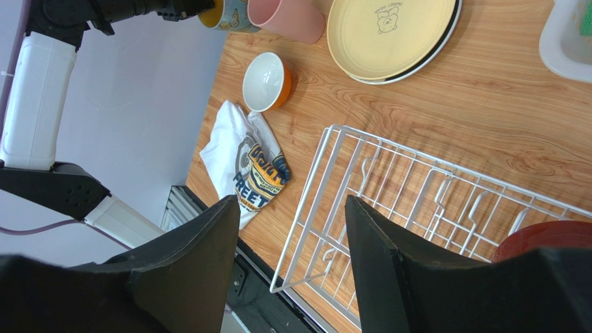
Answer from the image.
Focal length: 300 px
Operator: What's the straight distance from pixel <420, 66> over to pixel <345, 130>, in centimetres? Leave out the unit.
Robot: 14.4
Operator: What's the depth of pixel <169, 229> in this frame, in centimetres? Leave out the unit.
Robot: 91.2
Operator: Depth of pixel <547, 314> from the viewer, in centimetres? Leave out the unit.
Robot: 3.3
